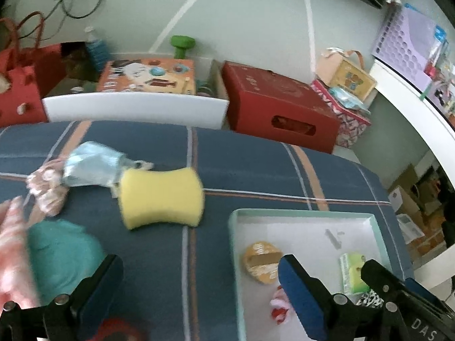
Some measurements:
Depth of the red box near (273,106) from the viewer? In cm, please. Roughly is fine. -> 44 cm.
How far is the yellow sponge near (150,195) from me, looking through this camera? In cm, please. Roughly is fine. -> 23 cm.
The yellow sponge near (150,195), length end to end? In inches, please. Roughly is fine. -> 4 in.
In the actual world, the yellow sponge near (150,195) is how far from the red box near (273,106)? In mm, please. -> 384 mm.
